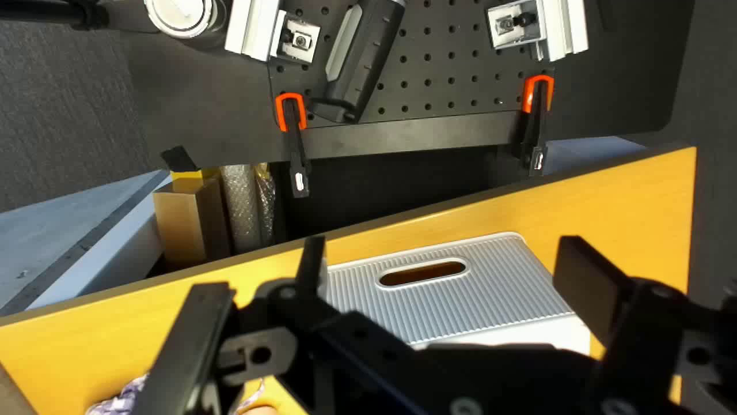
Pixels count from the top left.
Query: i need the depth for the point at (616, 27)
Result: 45.0 cm or so.
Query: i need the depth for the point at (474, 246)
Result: 51.5 cm or so.
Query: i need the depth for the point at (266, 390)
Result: 58.1 cm or so.
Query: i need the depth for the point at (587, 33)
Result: 44.9 cm or so.
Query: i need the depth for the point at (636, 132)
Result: 50.0 cm or so.
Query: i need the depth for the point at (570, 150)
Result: 60.7 cm or so.
